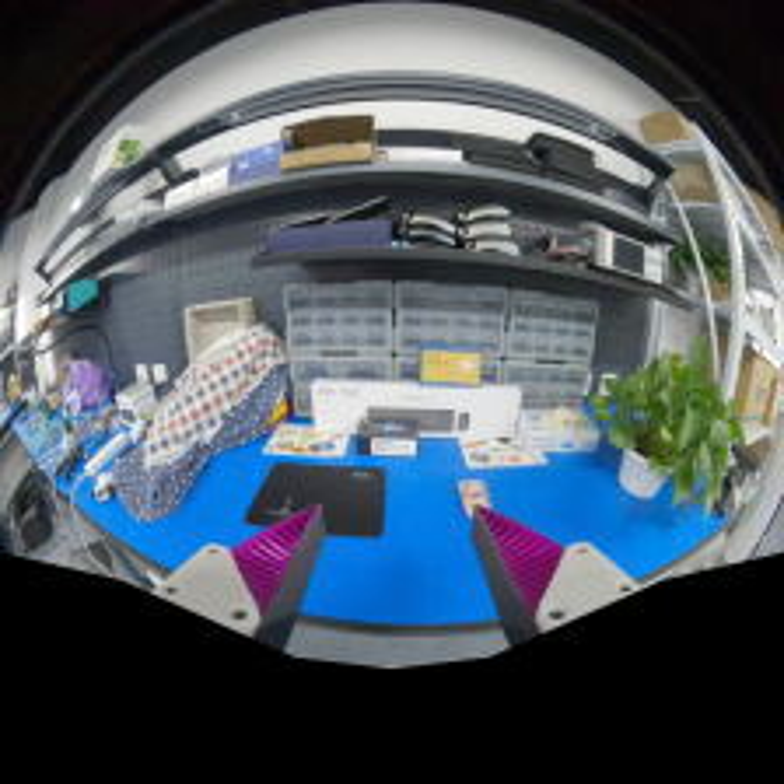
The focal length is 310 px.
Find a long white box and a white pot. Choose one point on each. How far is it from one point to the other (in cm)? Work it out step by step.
Long white box: pixel (442, 411), depth ~ 76.8 cm
White pot: pixel (635, 474), depth ~ 50.9 cm
Offset across the image ~ 44.7 cm
Depth offset = 76.8 - 50.9 = 25.9 cm
Total distance = sqrt(offset across the image**2 + depth offset**2) = sqrt(44.7**2 + 25.9**2) = 51.7 cm
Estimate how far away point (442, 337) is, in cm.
76.7
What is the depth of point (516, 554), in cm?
10.1
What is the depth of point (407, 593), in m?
0.375
